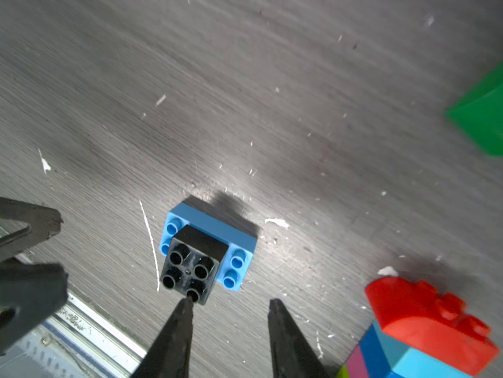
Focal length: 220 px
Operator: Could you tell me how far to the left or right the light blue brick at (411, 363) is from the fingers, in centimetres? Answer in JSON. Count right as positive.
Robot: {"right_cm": 9.5}
